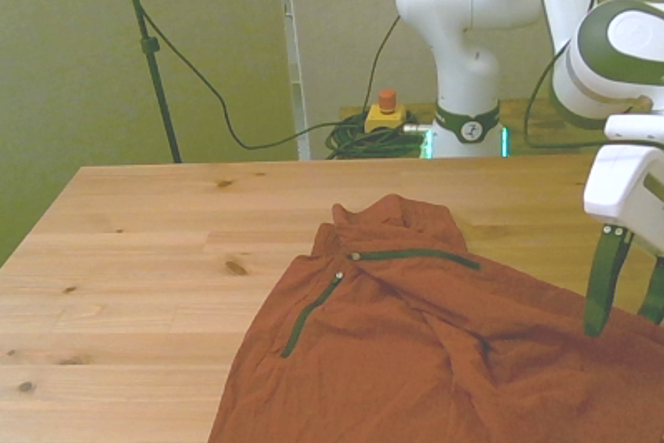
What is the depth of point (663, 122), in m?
0.57
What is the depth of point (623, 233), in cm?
58.5
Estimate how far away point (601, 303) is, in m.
0.59
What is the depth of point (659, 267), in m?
0.66
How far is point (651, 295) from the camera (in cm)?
65.3
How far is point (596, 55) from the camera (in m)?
0.62
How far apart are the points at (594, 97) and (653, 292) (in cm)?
20.4
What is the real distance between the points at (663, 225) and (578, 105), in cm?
16.4
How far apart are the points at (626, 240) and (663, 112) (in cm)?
13.2
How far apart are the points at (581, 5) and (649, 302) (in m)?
0.34
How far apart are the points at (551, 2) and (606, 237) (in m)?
0.31
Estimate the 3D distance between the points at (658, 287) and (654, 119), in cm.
17.8
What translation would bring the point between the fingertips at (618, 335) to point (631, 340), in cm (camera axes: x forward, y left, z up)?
3.0, -2.5, -1.1
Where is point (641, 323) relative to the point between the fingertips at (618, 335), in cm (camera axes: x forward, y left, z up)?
2.9, -3.4, 0.6
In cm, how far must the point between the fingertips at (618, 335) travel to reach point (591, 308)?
5.1
